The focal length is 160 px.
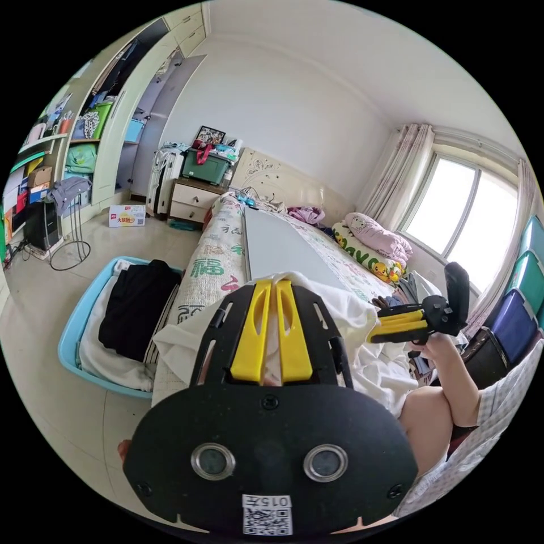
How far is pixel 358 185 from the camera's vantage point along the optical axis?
2206 millimetres

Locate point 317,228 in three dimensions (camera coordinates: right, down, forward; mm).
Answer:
(605, -697, 2142)

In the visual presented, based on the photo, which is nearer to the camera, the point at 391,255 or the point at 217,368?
the point at 217,368

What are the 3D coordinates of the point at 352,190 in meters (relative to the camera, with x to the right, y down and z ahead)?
(1.294, -1.456, 2.245)

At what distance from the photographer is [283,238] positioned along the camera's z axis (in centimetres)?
89.5

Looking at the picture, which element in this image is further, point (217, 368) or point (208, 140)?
point (208, 140)

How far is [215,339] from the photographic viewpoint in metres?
0.07

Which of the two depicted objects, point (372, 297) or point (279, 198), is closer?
point (372, 297)

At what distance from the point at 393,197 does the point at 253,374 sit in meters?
2.64

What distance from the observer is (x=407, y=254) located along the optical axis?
4.675 feet

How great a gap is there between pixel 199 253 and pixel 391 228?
7.655ft

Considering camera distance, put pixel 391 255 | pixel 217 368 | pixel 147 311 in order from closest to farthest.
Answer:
1. pixel 217 368
2. pixel 147 311
3. pixel 391 255

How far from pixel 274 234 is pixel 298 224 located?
86.8 cm

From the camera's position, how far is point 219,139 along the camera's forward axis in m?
1.52

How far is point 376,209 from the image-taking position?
78.29 inches

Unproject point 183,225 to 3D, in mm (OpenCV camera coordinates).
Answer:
(-1001, -570, 1524)

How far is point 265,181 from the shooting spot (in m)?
1.91

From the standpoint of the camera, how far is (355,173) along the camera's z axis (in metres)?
2.06

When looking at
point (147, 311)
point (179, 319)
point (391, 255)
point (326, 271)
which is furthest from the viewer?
point (391, 255)

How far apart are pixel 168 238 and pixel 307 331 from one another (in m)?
1.65

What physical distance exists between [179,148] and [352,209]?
8.747 ft

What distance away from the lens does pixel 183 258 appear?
117.3cm

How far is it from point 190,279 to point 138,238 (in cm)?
130.0
